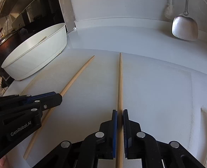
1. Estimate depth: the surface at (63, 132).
12.7 cm.
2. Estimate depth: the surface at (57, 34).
28.0 cm.
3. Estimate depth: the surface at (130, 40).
29.6 cm.
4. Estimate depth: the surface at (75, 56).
26.8 cm.
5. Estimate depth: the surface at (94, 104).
15.1 cm.
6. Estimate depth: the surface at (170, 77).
15.8 cm.
